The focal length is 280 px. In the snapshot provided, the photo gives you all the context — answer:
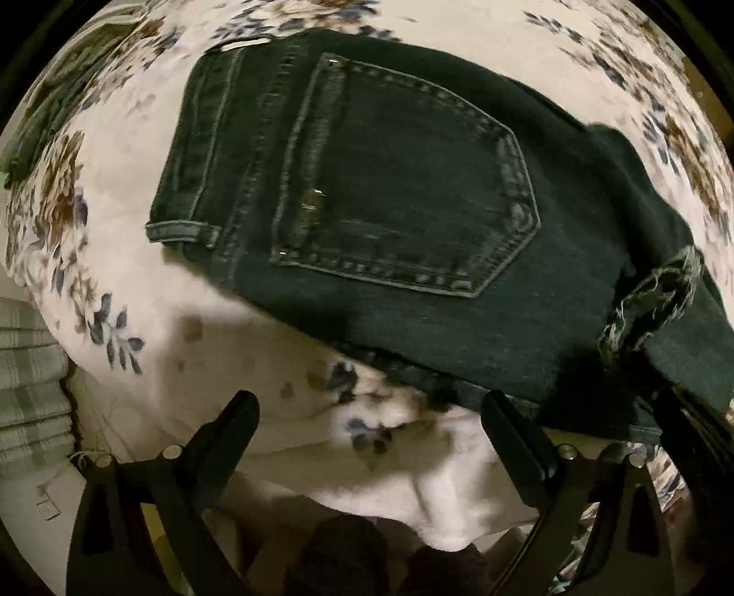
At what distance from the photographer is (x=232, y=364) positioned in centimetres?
16.5

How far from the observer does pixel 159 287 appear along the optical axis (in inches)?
6.55

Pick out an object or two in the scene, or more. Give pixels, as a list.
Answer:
- dark pants (390,193)

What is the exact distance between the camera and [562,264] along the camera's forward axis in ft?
0.472

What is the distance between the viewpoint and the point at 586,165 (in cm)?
12.6

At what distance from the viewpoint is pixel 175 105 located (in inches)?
5.85

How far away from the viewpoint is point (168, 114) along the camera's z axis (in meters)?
0.148
